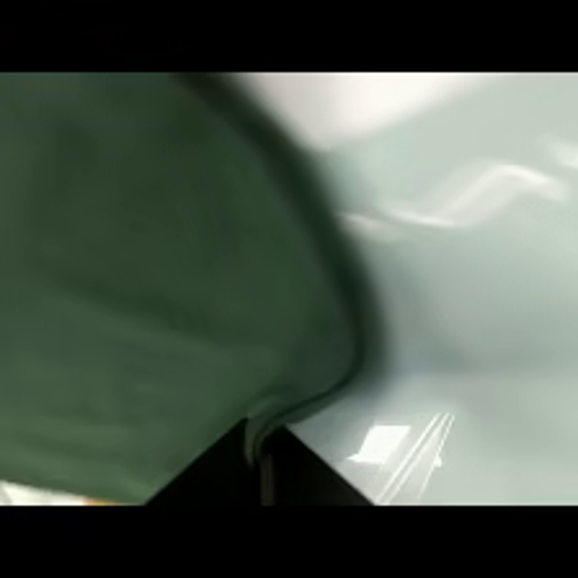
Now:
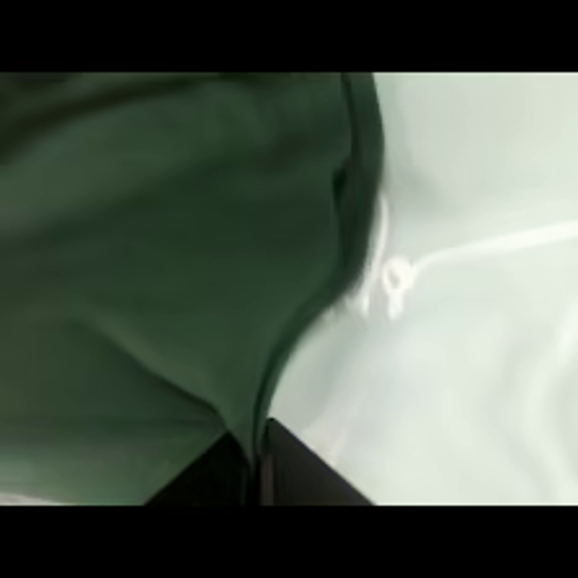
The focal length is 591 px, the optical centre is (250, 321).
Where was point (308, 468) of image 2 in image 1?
on the gripper
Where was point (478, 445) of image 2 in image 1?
out of view
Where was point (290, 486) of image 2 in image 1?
on the gripper
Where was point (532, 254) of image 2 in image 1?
out of view
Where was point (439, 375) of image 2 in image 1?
out of view
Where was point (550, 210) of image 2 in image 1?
out of view
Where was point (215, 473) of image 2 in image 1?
on the gripper
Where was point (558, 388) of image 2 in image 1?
out of view
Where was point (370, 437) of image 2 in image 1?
out of view
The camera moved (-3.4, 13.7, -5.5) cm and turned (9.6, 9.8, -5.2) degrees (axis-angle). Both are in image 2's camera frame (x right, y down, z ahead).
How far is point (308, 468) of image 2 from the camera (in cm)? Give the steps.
Match in image 1: it moves with the camera, so can't triangulate
Estimated depth: about 15.1 cm
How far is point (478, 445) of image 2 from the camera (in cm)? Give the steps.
Match in image 1: out of view, so can't triangulate
Estimated depth: about 24.0 cm
